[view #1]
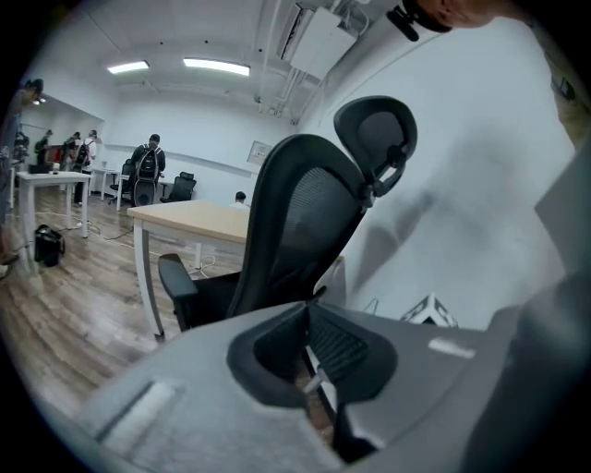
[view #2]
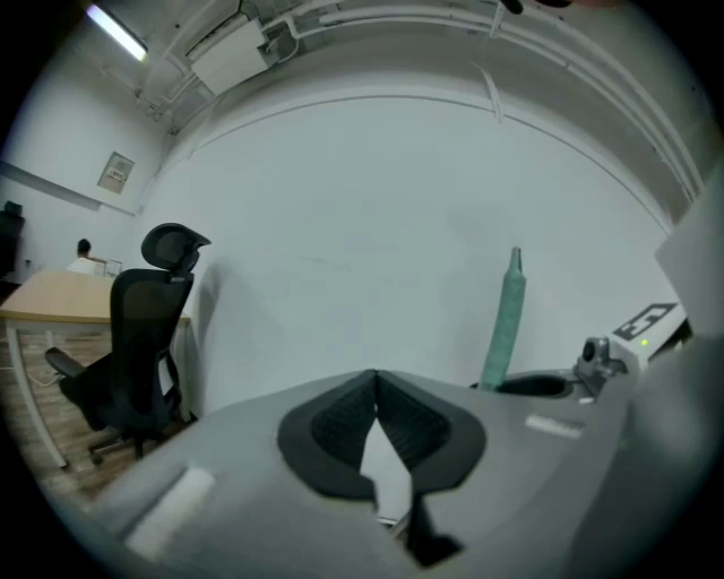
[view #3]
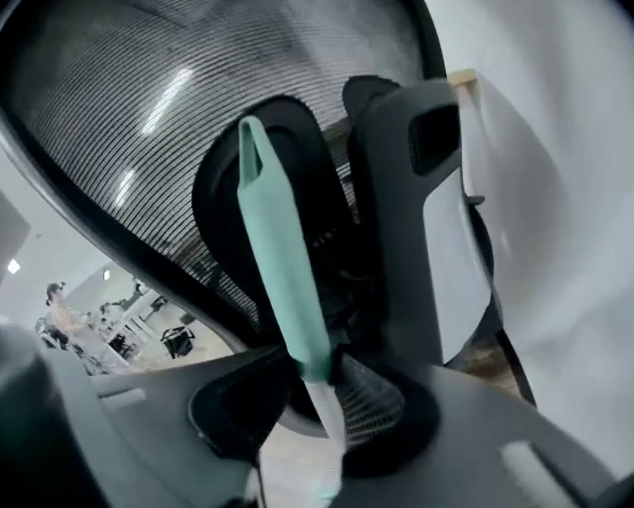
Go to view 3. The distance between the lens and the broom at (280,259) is 2.9 inches.
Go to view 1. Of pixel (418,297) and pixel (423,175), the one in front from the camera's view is pixel (418,297).
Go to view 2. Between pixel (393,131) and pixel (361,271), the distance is 27.5 inches.
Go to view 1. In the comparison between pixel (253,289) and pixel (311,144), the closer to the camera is pixel (311,144).
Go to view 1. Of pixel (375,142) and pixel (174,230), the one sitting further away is pixel (174,230).
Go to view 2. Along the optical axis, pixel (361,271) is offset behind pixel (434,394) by 20.1 inches.
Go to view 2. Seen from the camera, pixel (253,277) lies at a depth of 26.1 inches.
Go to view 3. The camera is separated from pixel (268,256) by 2.9 inches.
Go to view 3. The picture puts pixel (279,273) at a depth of 2.9 inches.
